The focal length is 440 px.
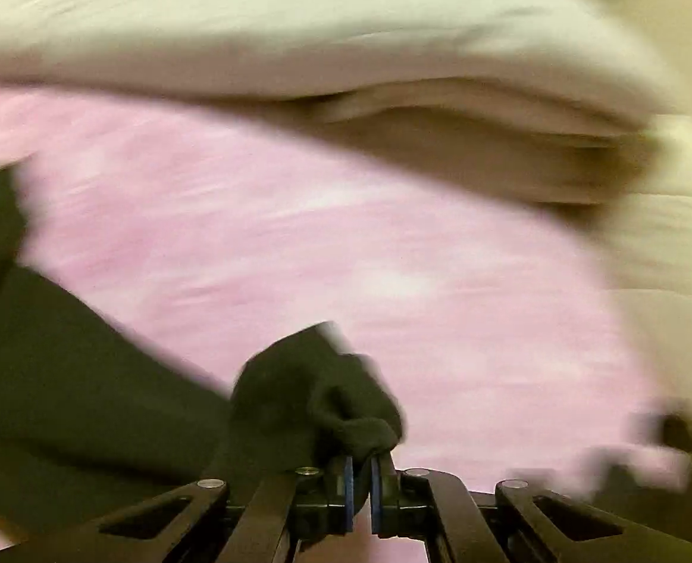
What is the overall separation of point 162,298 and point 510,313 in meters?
0.312

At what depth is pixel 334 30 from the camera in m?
0.441

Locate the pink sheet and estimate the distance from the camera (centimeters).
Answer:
(301,242), 37.8 centimeters

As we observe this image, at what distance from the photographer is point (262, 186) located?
408 mm

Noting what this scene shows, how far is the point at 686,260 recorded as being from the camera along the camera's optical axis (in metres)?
0.464

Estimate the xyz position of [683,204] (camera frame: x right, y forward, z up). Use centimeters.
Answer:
(44.7, 47.2, 12.2)

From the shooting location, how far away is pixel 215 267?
0.329 m

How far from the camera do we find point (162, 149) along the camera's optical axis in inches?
15.63

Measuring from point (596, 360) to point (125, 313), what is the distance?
1.476 ft

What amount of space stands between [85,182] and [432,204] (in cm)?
35.3

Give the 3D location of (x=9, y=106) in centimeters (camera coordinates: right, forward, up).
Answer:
(-36.8, 36.8, 21.1)

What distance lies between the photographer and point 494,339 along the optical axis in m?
0.384

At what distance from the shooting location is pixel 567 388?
382mm

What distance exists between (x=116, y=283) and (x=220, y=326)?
0.082 meters

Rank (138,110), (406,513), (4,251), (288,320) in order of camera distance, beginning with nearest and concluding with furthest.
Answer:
(406,513) → (4,251) → (288,320) → (138,110)

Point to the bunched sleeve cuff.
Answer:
[326,403]

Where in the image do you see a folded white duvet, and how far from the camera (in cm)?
(243,34), 43.9 cm

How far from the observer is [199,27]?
0.432m

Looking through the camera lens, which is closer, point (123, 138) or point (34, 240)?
point (34, 240)

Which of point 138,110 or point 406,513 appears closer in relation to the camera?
point 406,513
